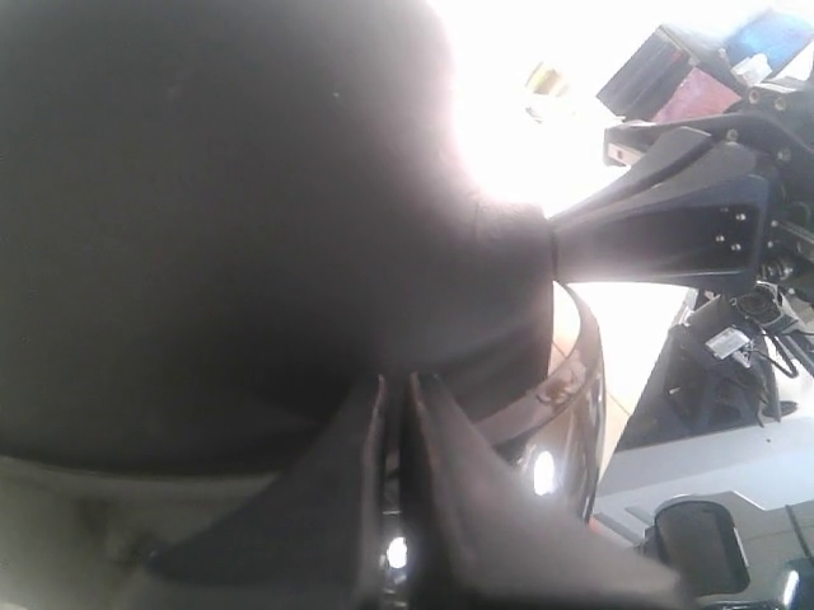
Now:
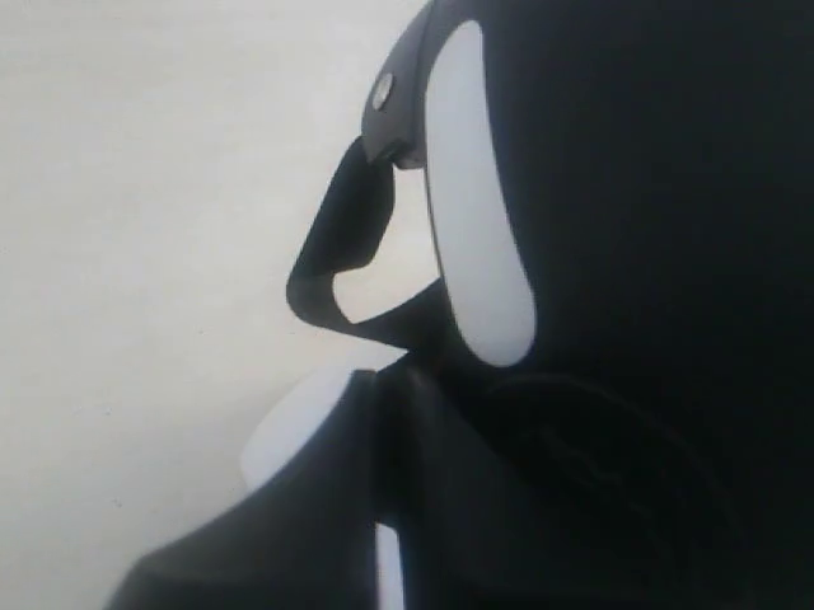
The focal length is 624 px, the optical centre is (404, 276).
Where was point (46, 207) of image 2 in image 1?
out of view
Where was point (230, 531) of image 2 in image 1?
on the gripper
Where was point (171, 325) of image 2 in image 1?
out of view
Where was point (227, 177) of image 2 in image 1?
out of view
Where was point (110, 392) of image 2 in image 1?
out of view
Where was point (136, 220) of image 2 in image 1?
out of view
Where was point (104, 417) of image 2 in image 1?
out of view
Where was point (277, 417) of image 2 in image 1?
out of view
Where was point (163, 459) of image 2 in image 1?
out of view
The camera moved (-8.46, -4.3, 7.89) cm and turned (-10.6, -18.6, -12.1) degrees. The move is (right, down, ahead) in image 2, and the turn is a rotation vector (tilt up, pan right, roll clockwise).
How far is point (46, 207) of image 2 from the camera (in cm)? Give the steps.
Match in image 1: out of view, so can't triangulate
Depth by eye ~ 38.7 cm
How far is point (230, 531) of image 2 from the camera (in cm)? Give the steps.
Match in image 1: it moves with the camera, so can't triangulate
Depth by eye ~ 6.3 cm
